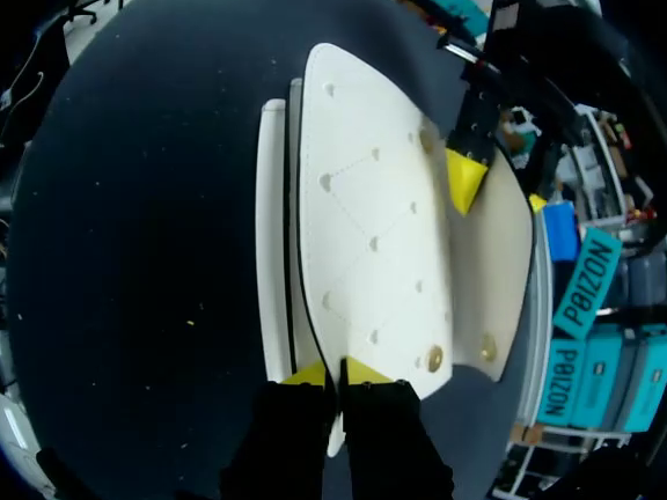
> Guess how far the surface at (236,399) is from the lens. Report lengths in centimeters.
Approximately 10.6 cm.
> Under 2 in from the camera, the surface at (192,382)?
No.
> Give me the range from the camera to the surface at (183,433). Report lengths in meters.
Approximately 0.086 m.
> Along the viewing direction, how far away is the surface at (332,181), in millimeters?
Approximately 111 mm.
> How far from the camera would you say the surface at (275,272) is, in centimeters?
Approximately 12.9 cm.
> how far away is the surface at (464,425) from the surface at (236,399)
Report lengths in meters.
Approximately 0.275 m.
